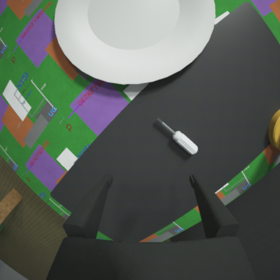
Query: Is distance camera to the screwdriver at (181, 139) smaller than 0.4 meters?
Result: yes
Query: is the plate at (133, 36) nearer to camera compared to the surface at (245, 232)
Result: yes
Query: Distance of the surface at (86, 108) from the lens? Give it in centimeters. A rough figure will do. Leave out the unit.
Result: 28
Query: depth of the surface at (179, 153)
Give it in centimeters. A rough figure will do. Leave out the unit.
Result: 30
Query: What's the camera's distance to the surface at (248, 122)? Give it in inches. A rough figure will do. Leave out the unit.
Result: 11
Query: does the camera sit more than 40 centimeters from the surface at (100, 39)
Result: no
